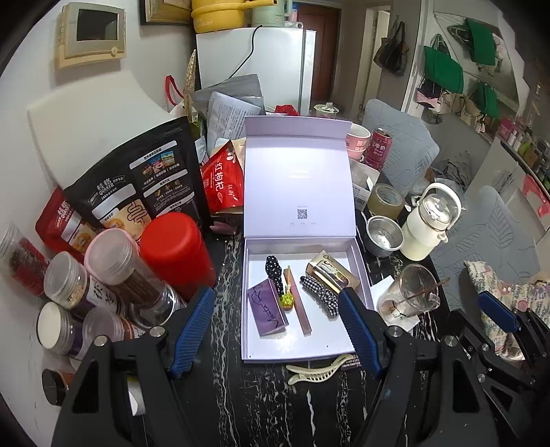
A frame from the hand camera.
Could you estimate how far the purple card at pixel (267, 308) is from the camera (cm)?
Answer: Depth: 33.9 centimeters.
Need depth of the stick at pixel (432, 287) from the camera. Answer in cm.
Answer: Roughly 28.2 centimeters.
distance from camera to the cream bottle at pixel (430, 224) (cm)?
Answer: Maybe 34.3 centimeters.
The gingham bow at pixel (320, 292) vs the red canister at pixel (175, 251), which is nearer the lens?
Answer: I'd say the red canister.
